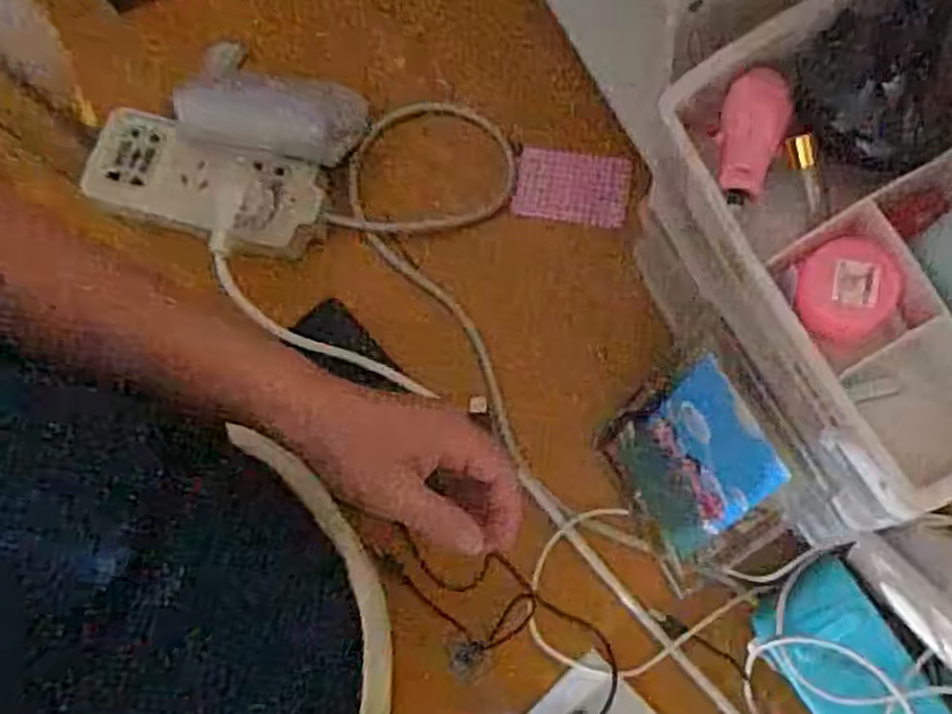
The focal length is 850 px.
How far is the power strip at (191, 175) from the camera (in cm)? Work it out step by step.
Endpoints: (89, 152), (324, 218)
True span ≈ 18.2 cm
Span in the image = √((324 - 89)² + (218 - 152)²) = 244 px
Distance from the camera = focal length · true span / span in the image = 850 · 18.2 / 244 = 63.4 cm
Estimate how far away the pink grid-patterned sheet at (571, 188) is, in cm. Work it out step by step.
Endpoints: (515, 181), (630, 196)
True span ≈ 8.9 cm
Span in the image = √((630 - 515)² + (196 - 181)²) = 116 px
Distance from the camera = focal length · true span / span in the image = 850 · 8.9 / 116 = 65.2 cm
